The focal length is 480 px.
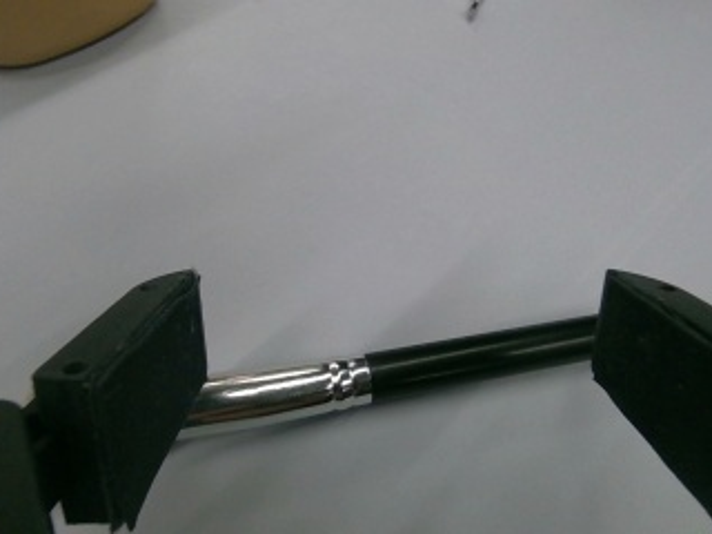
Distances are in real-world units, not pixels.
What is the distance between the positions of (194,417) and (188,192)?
7.1 centimetres

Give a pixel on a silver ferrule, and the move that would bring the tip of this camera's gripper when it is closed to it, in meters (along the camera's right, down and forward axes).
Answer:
(361, 374), offset (-0.007, 0.019, 0.003)

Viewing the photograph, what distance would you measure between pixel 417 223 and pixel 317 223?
31mm

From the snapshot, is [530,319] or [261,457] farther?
[530,319]

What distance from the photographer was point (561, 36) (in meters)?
0.201

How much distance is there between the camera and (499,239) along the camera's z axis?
15.0cm

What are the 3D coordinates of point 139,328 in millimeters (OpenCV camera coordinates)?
(-33, 9, 72)

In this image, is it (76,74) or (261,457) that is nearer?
(261,457)

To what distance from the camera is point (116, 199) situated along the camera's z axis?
0.146m

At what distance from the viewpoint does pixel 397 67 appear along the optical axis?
0.601 feet

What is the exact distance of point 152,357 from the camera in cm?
7.4

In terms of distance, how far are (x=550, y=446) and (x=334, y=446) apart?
5.4 cm

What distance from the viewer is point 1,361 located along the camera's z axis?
0.393 feet

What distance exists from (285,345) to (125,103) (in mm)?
105

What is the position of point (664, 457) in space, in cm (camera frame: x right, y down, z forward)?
(5.0, 3.1, 7.9)

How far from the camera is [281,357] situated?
0.126 metres

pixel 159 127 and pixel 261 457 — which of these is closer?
pixel 261 457

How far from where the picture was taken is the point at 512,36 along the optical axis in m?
0.198
